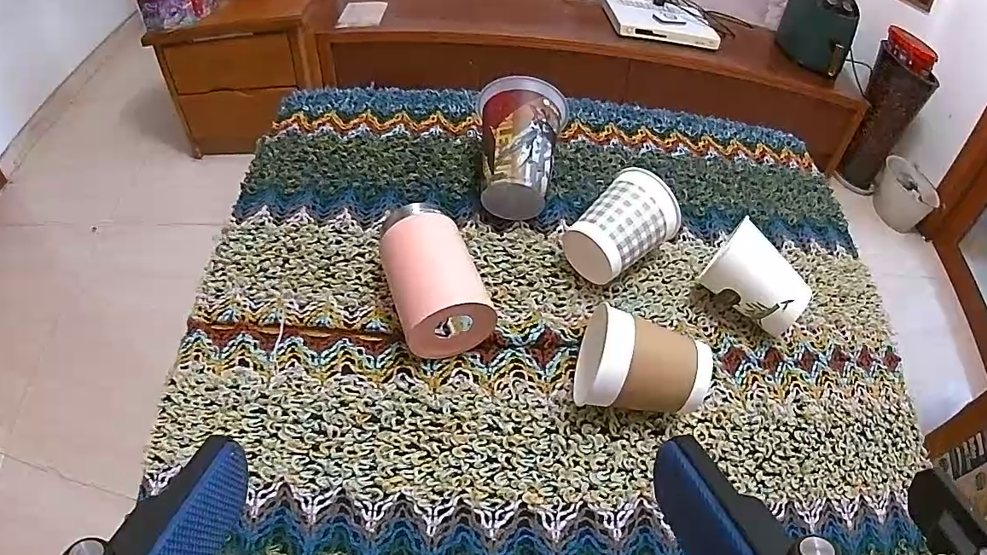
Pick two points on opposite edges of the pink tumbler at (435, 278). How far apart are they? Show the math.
Physical size ≈ 5.9 cm
Endpoints: (392, 298), (473, 262)
Size in pixels = √((473 - 392)² + (298 - 262)²) = 89 px
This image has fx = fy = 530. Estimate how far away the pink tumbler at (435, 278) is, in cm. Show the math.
Depth = focal length × physical size / size in pixels = 530 × 5.9 / 89 = 35.1 cm
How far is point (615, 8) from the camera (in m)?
1.35
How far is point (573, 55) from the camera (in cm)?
124.1
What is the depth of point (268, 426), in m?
0.34
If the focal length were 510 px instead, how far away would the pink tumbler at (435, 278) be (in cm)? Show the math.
Depth = focal length × physical size / size in pixels = 510 × 5.9 / 89 = 33.8 cm
